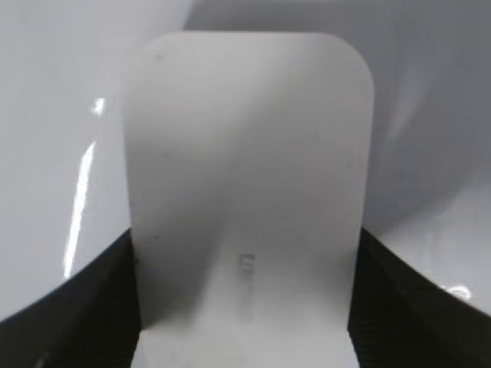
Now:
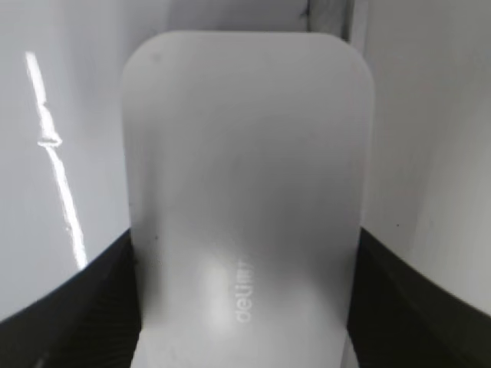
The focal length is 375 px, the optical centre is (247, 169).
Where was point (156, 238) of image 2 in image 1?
moved
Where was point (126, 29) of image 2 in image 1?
out of view
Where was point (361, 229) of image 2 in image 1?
on the gripper
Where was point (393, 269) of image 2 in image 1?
on the gripper
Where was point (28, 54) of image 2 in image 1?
out of view
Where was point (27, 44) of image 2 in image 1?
out of view
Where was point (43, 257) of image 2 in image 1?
out of view
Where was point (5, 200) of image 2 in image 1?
out of view
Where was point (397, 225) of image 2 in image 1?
out of view
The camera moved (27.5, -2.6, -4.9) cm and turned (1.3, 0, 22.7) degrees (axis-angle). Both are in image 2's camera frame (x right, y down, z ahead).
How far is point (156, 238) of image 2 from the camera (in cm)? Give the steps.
Match in image 1: it moved, so can't triangulate
Depth ≈ 10.2 cm
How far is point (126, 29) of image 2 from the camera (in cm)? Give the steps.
Match in image 1: out of view, so can't triangulate
Depth ≈ 12.5 cm
